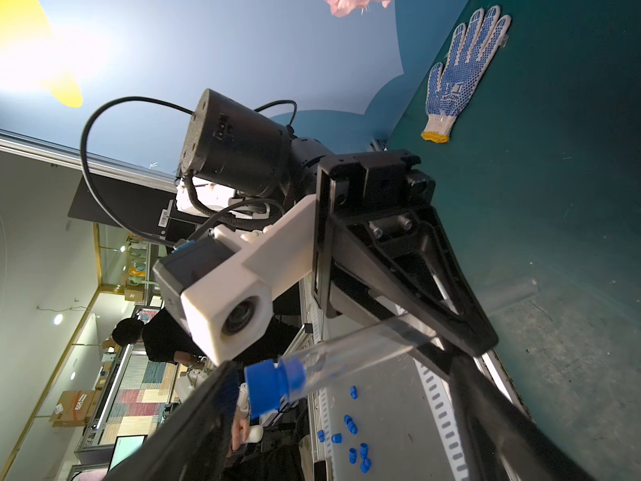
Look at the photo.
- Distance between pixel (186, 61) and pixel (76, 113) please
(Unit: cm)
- Close to 29.6 cm.
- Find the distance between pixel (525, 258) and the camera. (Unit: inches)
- I'd say 12.4 in.
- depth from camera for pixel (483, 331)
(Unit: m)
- About 0.111 m from the camera.
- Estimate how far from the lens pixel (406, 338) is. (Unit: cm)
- Looks like 12.0 cm.
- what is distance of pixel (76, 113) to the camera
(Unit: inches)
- It's 25.1 in away.
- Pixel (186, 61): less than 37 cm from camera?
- no
